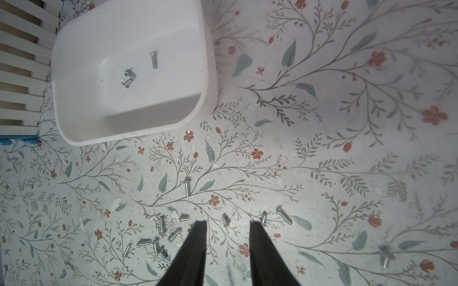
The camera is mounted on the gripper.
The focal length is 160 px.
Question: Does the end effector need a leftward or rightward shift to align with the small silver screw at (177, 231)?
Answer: left

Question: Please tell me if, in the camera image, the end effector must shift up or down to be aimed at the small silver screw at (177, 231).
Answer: down

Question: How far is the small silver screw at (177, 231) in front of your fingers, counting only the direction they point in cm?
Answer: around 9.8 cm

